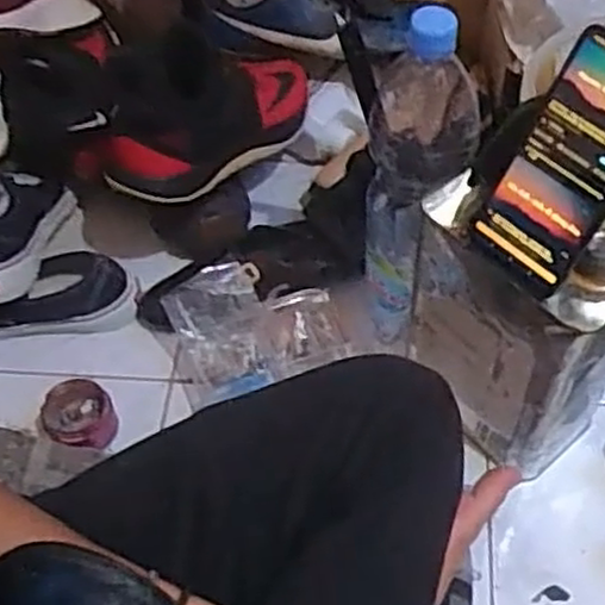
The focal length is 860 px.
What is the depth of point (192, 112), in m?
0.76
